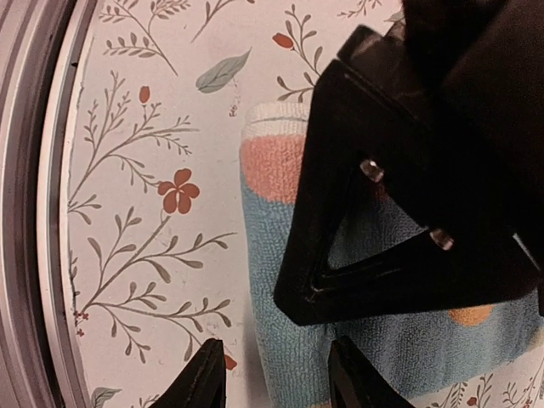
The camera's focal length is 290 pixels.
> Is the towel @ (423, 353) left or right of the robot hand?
Right
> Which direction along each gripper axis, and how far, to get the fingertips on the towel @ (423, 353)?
Right: 2.7 inches, then down: 0.8 inches, then forward: 0.2 inches
